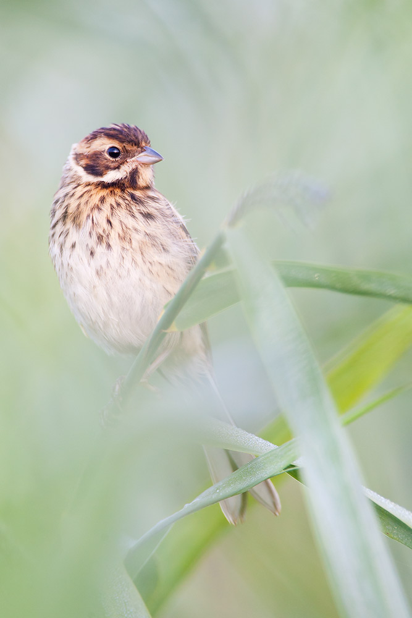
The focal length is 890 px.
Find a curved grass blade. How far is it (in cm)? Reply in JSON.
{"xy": [220, 493], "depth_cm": 30.8}
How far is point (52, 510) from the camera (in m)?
0.284
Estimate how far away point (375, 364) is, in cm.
37.3
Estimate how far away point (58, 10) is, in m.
0.454
